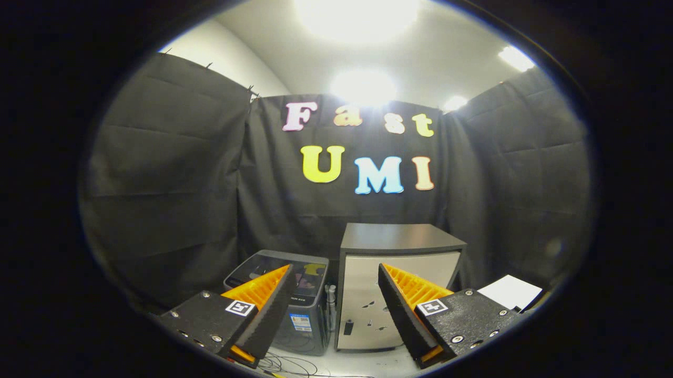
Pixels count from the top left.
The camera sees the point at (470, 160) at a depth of 39.7 inches.
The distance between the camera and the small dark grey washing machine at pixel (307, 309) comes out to 18.3 inches.
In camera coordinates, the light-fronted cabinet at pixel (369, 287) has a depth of 18.1 inches.
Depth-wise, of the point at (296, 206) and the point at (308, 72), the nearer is the point at (296, 206).
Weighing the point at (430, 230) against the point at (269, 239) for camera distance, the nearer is the point at (430, 230).
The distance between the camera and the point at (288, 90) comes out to 89.0 inches.
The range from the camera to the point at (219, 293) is 28.4 inches.
